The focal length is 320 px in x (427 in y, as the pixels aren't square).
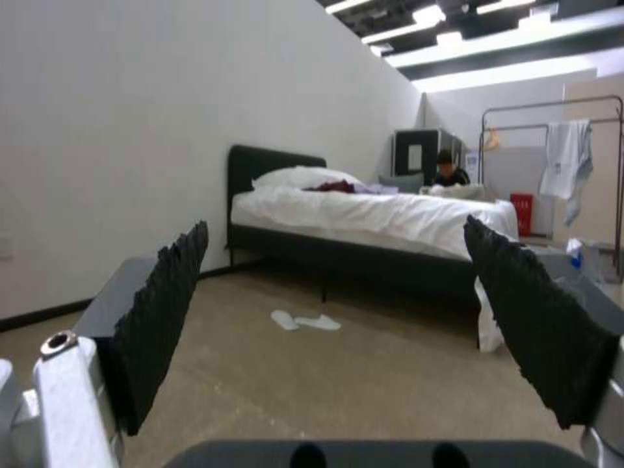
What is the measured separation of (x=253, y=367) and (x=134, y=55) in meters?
1.640

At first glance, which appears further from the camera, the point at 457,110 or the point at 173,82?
the point at 457,110

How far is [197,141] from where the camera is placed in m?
2.346

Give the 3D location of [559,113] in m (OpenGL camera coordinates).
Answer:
(3.707, 1.376, -4.728)

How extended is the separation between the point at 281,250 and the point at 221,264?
0.609 m

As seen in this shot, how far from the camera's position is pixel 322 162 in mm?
3636

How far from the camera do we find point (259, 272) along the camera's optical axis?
2756mm

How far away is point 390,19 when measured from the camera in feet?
23.712

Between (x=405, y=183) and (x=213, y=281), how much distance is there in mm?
3030

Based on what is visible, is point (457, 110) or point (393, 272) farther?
point (457, 110)

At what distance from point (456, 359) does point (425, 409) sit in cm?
43.0

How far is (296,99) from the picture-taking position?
10.580 feet

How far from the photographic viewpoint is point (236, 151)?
259.8cm

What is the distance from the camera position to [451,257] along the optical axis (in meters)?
1.594

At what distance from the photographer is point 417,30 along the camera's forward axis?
7.556 meters

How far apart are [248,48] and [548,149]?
323.6cm

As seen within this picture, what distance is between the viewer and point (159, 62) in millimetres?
2081

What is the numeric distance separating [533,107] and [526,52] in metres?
2.180

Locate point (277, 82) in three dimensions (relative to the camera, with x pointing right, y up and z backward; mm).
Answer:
(-332, 1085, -2985)

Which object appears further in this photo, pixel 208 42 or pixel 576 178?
pixel 576 178

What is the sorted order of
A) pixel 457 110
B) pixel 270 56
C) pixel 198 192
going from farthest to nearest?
1. pixel 457 110
2. pixel 270 56
3. pixel 198 192

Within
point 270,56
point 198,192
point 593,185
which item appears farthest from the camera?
point 593,185

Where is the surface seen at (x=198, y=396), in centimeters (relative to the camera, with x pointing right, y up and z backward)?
(-42.4, -44.7, -116.8)
